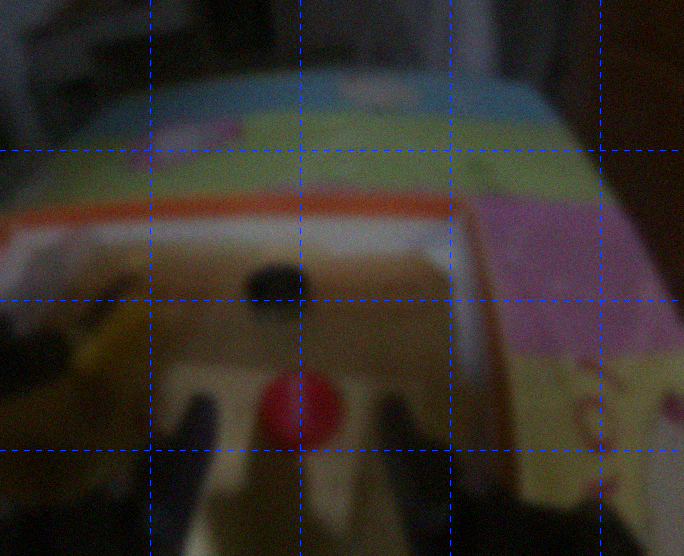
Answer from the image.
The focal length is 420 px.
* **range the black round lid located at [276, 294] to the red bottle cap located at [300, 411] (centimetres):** 6.3
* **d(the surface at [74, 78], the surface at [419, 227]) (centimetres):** 195.0
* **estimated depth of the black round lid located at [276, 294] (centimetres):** 19.0
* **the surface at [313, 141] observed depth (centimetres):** 32.4
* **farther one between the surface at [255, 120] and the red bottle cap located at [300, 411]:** surface at [255, 120]
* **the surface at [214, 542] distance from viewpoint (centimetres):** 12.2
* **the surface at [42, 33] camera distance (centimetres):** 126.0
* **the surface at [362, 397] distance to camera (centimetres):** 16.1
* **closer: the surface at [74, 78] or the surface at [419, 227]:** surface at [419, 227]
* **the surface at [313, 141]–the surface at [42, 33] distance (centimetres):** 185.1
